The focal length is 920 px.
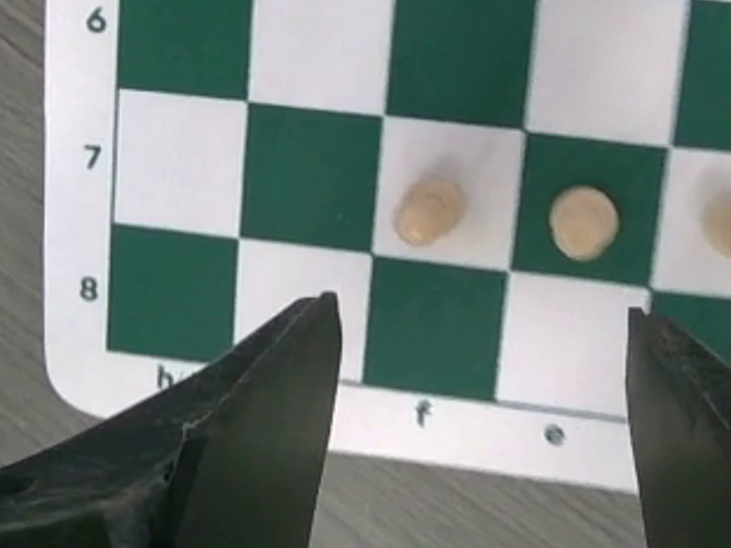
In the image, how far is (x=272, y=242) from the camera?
0.253 metres

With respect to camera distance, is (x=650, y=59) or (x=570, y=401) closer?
(x=650, y=59)

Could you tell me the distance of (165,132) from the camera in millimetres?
254

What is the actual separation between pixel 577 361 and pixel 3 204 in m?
0.166

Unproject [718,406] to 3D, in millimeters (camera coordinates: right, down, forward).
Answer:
(38, 14, 96)

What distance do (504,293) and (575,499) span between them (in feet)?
0.200

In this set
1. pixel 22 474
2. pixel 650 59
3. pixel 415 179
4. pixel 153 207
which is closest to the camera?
pixel 22 474

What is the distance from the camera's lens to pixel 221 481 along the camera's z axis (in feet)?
0.307

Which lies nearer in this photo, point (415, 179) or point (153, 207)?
point (415, 179)

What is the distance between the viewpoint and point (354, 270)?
249 millimetres

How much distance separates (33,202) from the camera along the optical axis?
10.64 inches

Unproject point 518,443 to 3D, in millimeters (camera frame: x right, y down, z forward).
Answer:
(42, 46, 248)

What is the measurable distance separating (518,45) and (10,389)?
0.583ft

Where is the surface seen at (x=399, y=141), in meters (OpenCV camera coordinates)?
(0.009, -0.034, 0.238)

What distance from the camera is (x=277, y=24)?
0.788 ft

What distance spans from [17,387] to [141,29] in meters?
0.111

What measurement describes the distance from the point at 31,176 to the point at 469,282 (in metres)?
0.126

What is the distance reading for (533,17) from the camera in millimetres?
223

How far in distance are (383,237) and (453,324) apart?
0.097 ft

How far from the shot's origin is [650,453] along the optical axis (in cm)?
12.6

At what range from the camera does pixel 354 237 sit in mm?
247

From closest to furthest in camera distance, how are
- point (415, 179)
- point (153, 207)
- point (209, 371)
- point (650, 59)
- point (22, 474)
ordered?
point (22, 474), point (209, 371), point (650, 59), point (415, 179), point (153, 207)

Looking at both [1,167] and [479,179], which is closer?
[479,179]
